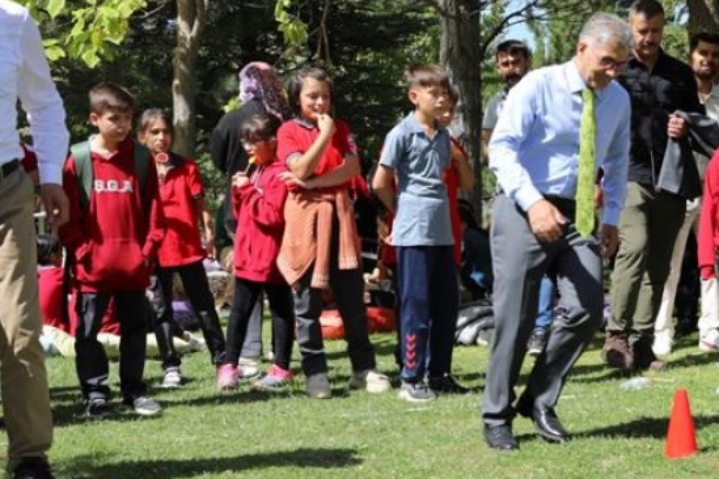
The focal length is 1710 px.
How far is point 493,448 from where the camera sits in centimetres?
868

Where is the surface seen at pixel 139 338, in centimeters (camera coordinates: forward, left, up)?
(1094, 137, -62)

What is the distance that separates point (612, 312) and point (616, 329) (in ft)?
0.47

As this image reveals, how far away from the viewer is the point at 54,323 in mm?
14696

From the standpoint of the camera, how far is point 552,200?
8.83 m

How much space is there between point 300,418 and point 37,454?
9.36ft

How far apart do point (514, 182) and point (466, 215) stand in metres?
7.96

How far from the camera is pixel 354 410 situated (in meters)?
10.6

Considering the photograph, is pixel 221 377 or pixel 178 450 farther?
pixel 221 377

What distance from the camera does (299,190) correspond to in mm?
11842

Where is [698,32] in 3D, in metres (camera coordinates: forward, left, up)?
(14.56, -2.93, 1.80)

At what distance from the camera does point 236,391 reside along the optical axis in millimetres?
12026

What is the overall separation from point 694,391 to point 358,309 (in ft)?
7.95

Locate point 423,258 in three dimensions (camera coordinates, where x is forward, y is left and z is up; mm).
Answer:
(11129, -419, -124)

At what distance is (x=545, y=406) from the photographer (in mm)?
8959

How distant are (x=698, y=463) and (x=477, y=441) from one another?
1.42 m

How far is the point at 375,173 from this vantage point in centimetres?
1155

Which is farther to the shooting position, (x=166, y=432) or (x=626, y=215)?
(x=626, y=215)

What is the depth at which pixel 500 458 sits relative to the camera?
8.38 metres

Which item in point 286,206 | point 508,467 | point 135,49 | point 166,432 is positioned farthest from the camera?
point 135,49

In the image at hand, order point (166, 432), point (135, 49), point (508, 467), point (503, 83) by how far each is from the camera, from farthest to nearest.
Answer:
1. point (135, 49)
2. point (503, 83)
3. point (166, 432)
4. point (508, 467)

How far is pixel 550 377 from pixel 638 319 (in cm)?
336
